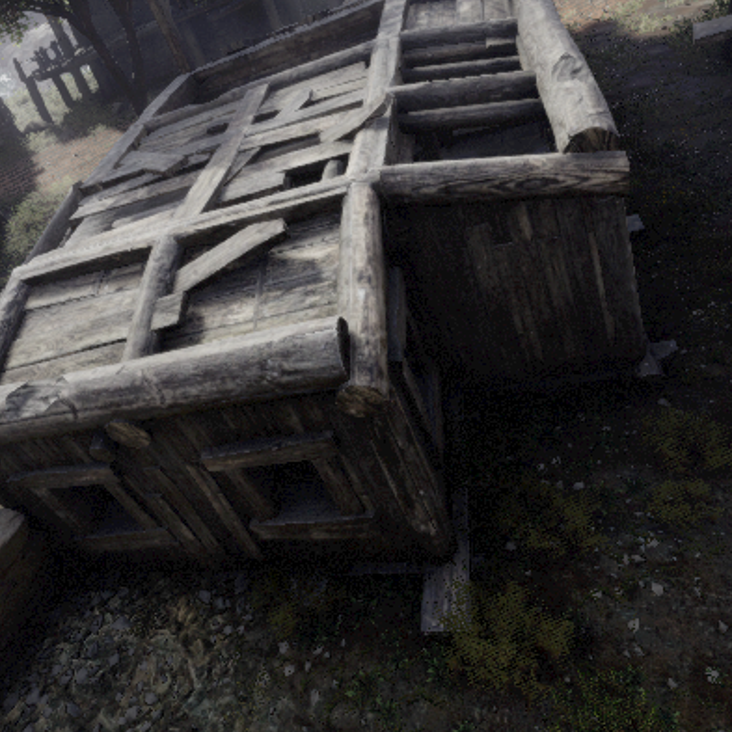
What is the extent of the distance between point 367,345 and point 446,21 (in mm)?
7502

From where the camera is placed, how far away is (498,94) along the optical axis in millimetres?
7395

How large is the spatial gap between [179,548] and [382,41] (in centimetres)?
776

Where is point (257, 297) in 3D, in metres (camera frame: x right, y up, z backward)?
(-1.07, 0.68, -5.72)

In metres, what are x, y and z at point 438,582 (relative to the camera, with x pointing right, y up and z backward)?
(0.70, -2.18, -6.13)

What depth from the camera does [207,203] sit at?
6.82 m

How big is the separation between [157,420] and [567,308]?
14.8 ft

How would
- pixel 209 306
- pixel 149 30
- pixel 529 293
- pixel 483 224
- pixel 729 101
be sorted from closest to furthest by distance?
pixel 209 306, pixel 483 224, pixel 529 293, pixel 729 101, pixel 149 30

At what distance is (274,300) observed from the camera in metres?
5.62

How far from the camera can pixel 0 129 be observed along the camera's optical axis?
2394 cm

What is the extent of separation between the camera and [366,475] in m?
5.46

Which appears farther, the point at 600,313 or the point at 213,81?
the point at 213,81

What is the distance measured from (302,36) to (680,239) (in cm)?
765

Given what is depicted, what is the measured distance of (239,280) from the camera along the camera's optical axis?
5.96m

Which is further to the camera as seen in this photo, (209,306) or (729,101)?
(729,101)

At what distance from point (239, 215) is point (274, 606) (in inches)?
167

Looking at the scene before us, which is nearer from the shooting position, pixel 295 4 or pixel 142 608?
pixel 142 608

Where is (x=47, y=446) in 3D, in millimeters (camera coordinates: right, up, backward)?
(-3192, -794, -5719)

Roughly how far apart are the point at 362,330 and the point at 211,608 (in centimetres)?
392

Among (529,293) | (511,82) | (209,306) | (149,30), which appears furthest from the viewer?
(149,30)

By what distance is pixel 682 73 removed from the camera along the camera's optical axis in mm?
13361

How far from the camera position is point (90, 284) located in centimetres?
674

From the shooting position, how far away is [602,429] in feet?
23.4
